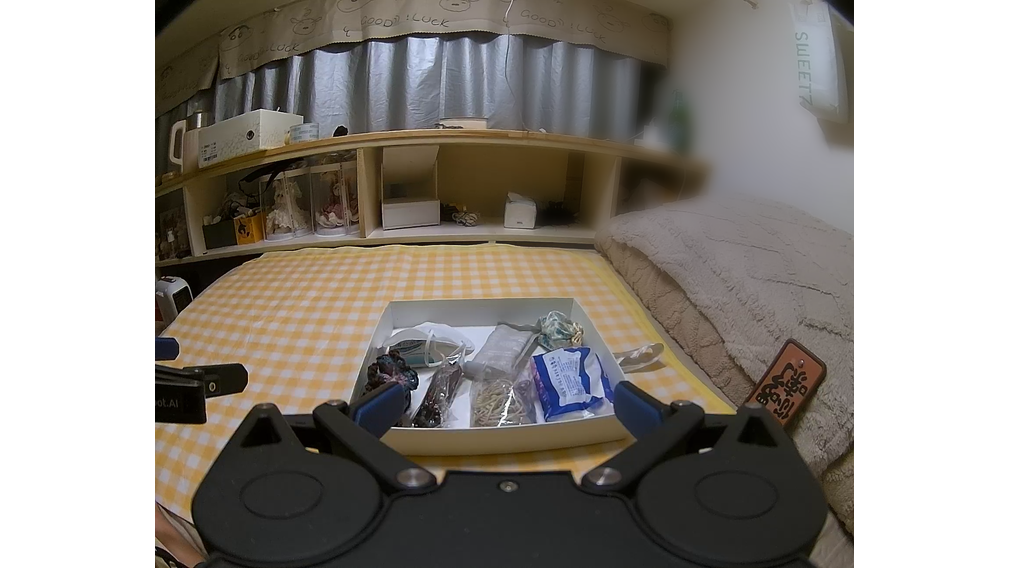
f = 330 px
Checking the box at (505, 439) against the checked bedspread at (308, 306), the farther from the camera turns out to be the checked bedspread.
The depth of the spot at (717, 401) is 38.5 cm.
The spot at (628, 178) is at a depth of 107.0 cm.
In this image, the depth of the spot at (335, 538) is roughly 3.5 cm.
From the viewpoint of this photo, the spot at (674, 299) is 56.8 cm away.
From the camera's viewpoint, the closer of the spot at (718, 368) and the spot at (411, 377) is the spot at (411, 377).
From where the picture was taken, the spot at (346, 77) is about 84.2 cm away.
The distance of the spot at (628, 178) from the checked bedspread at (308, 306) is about 107.9 cm.
